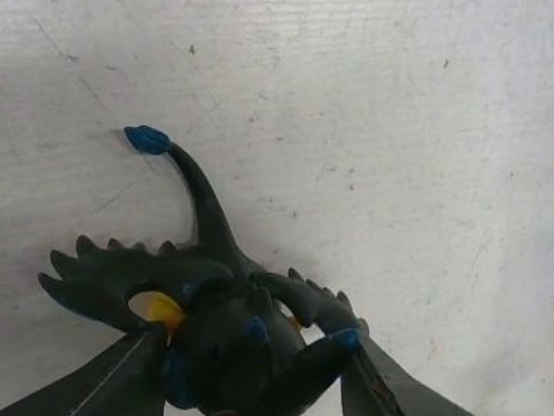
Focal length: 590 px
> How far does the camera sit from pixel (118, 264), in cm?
15.1 centimetres.
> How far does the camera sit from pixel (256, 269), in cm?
16.2 centimetres.
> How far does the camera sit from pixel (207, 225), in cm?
16.7 centimetres.
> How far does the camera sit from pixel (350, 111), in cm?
19.7 centimetres.
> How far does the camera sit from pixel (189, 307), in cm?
14.5 centimetres.
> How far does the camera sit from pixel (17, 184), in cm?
14.7 centimetres.
